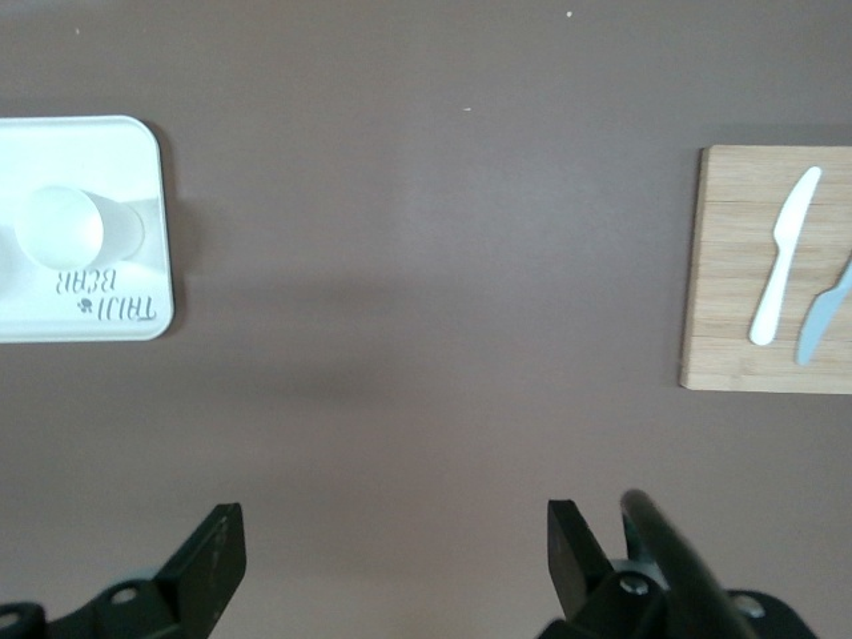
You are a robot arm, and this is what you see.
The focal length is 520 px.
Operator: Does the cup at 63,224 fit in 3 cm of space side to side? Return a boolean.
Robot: false
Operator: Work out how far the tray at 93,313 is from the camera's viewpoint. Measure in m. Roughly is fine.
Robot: 0.53 m
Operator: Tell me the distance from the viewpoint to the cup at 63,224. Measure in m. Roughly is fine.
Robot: 0.47 m
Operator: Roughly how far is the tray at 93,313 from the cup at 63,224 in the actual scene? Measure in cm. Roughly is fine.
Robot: 10 cm
